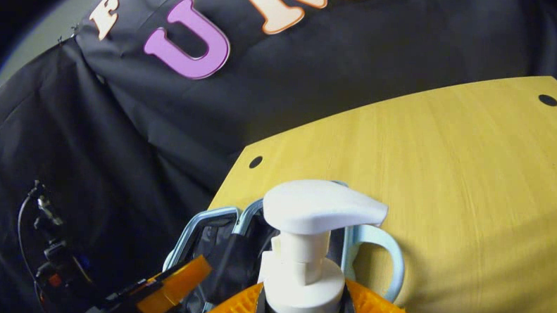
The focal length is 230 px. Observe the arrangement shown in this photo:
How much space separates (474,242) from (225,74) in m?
0.767

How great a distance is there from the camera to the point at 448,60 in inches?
16.39

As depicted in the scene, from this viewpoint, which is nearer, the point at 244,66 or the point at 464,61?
the point at 464,61

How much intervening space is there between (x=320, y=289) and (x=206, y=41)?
0.739 m

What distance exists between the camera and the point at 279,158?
0.681 meters

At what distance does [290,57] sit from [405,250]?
23.19 inches

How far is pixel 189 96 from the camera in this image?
772mm

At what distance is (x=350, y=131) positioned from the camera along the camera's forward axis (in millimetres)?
578

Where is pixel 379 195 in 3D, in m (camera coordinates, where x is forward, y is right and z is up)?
(0.356, 0.174, -0.074)

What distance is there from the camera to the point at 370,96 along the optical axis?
1.954 ft

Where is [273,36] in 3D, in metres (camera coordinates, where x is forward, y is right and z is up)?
(0.543, -0.024, 0.379)

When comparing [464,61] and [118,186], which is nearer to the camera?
[464,61]

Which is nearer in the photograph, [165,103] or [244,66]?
[244,66]

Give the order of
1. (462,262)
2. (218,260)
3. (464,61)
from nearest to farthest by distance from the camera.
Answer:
1. (462,262)
2. (218,260)
3. (464,61)

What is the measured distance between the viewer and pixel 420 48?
0.433m

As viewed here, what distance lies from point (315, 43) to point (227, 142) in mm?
548

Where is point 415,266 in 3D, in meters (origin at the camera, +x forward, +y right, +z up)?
(0.220, 0.178, -0.158)

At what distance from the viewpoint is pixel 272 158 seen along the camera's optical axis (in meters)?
0.710

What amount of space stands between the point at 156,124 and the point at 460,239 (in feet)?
3.638

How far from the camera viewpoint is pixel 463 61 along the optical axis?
0.392 meters

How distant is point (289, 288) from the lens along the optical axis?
0.096 meters

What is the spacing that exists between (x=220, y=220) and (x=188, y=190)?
0.593 meters

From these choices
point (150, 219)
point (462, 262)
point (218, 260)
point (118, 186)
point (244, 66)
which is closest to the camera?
point (462, 262)
